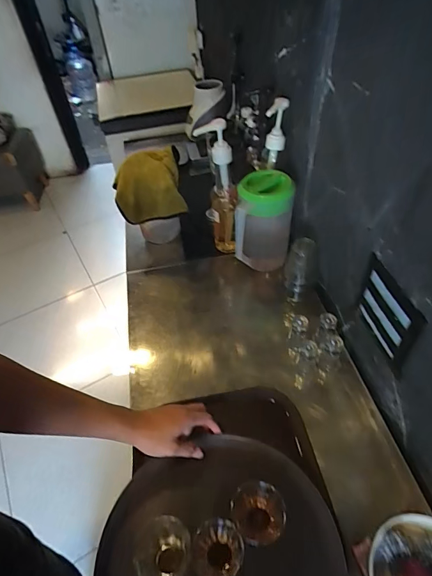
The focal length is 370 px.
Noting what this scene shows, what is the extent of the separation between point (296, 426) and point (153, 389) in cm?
29.2

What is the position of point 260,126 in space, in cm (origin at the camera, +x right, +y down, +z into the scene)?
(10.9, -39.4, 89.5)

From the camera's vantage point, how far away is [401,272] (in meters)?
0.543

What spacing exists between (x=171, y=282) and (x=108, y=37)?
1.895 m

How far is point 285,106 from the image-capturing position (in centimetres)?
81.6

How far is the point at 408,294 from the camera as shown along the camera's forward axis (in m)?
0.533

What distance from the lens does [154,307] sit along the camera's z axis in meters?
0.905

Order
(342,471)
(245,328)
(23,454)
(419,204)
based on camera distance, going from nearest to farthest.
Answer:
(419,204), (342,471), (245,328), (23,454)

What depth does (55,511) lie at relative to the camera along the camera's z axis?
49.44 inches

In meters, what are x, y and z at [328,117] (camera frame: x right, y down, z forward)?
(0.219, -0.332, 0.715)

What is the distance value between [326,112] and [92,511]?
1.399 meters

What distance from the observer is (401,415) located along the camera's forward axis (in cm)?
61.6

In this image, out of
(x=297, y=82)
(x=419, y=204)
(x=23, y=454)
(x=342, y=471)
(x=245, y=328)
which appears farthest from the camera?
(x=23, y=454)

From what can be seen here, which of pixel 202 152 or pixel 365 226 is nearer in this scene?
pixel 365 226

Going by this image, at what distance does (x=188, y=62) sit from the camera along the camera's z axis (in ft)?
6.485

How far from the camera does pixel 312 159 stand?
76.7 cm

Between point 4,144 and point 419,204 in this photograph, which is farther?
point 4,144

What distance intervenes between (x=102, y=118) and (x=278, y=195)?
3.554 feet

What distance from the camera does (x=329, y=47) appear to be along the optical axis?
599 millimetres

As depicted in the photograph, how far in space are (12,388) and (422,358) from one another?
1.802ft

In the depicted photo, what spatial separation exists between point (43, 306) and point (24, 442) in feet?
2.855

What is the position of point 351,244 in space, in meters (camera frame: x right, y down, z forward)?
(0.257, -0.082, 0.692)

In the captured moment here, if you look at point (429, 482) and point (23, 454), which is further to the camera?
point (23, 454)
